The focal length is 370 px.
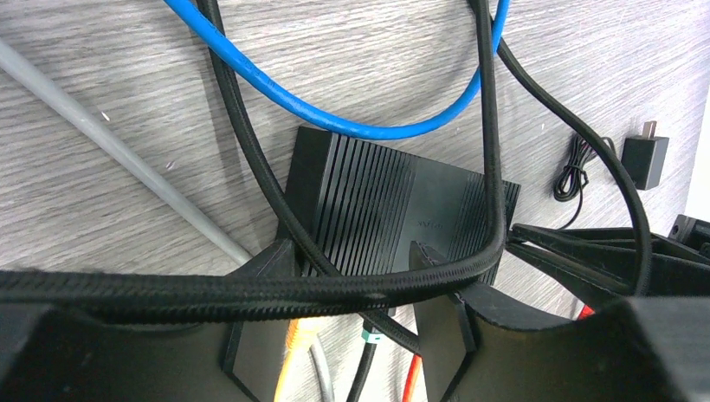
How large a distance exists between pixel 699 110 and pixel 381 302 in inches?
23.38

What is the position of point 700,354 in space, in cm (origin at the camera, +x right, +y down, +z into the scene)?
(3.0, 1.3, 3.2)

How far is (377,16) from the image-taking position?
17.2cm

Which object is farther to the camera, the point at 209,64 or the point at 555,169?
the point at 555,169

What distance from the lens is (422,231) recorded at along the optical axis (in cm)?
18.8

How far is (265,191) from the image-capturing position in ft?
0.48

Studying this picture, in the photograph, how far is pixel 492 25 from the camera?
8.07 inches

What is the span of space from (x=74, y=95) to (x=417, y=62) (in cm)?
14.7

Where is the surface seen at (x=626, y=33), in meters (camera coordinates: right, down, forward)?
(0.230, -0.142, 0.312)

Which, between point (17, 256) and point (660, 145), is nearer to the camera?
point (17, 256)

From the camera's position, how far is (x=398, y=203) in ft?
0.57

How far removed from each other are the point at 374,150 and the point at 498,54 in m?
0.12

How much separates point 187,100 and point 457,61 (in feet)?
0.47

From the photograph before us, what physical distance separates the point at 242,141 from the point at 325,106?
0.148 feet

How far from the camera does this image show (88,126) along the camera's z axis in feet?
0.39

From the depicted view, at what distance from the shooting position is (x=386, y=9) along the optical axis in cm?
17.5

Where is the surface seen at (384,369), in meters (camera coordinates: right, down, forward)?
(0.018, 0.106, 0.234)

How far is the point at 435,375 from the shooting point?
96 mm

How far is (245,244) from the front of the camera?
0.534ft

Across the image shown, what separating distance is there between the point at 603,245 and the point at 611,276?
1.8 centimetres

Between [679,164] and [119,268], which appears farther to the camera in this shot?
[679,164]

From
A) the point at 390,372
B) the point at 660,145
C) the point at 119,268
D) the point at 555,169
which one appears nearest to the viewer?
the point at 119,268

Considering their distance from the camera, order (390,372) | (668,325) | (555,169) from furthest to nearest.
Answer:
(555,169), (390,372), (668,325)
